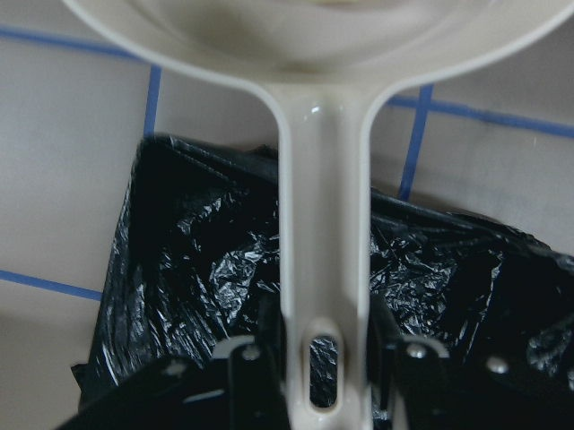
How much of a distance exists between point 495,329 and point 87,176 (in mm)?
379

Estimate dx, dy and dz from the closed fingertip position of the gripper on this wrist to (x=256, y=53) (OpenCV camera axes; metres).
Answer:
(-0.029, -0.115, 0.040)

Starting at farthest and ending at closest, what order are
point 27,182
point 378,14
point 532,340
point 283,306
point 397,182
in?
point 27,182 → point 397,182 → point 532,340 → point 378,14 → point 283,306

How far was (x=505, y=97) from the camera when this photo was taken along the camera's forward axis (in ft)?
1.168

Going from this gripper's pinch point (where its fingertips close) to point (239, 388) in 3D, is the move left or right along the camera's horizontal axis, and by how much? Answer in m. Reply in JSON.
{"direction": "left", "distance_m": 0.023}

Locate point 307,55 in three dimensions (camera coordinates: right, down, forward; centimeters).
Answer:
(0.6, -7.5, 19.9)

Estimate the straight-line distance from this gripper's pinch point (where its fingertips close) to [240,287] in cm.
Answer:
19.5

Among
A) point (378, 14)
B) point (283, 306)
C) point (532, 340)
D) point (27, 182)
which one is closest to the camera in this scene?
point (283, 306)

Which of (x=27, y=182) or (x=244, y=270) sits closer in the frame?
(x=244, y=270)

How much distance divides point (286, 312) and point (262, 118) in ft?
0.854

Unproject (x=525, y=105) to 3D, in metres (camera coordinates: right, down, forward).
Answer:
(0.196, -0.093, 0.356)

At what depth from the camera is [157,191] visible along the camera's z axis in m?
0.311

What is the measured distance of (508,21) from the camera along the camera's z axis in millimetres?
173

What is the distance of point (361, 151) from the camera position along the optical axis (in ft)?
0.476

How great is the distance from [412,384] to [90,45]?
402 millimetres

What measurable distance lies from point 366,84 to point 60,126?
1.144 feet

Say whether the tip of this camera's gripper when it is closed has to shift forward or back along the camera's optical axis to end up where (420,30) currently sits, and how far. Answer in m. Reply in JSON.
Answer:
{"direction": "forward", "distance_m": 0.034}

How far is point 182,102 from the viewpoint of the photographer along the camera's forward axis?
380 mm

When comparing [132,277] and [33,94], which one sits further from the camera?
[33,94]

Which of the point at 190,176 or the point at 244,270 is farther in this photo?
the point at 244,270

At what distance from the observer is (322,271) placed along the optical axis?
0.152m

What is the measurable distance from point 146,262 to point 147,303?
3.4cm

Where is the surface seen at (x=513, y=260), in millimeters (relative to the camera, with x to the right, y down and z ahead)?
(156, 33, 298)

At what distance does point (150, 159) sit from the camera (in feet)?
0.953

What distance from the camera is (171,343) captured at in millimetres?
341

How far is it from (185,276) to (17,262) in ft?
0.670

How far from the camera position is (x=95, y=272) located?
1.363ft
